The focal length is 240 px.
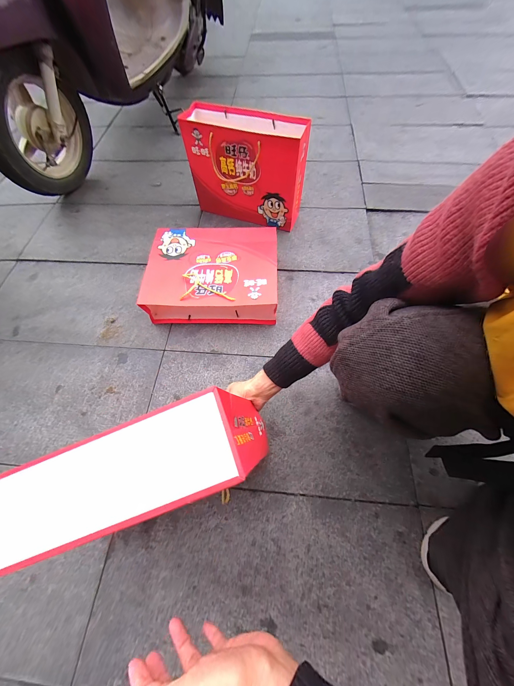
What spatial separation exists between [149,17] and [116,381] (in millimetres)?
1332

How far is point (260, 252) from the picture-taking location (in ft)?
2.170

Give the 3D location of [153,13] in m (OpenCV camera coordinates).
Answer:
(-0.381, -1.207, 0.878)

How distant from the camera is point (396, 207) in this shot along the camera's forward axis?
0.868 m

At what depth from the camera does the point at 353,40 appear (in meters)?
1.545

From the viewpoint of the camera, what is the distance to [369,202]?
0.869m

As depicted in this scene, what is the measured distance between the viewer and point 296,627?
40.1 centimetres

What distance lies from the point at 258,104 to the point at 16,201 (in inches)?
48.10

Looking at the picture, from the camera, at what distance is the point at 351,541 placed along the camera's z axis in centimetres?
45.4

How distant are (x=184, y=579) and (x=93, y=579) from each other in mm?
169

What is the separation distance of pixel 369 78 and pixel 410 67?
0.920ft

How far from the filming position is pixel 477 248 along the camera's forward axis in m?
0.181

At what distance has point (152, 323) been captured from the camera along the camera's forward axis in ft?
2.228

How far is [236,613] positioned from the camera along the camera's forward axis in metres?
0.410

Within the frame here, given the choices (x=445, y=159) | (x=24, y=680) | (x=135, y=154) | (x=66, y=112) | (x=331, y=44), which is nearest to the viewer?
(x=24, y=680)

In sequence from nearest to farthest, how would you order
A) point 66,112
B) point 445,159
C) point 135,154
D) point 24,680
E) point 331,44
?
point 24,680, point 66,112, point 445,159, point 135,154, point 331,44

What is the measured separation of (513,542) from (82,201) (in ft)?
4.457

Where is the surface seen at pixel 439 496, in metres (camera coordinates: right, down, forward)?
(0.365, 0.306, 0.478)

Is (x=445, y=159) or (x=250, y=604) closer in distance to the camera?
(x=250, y=604)

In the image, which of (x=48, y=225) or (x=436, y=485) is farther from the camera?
(x=48, y=225)

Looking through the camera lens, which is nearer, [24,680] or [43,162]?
[24,680]

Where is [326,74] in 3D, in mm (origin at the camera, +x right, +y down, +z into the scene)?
(395, -1535, 1369)

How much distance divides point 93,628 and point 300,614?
354 mm
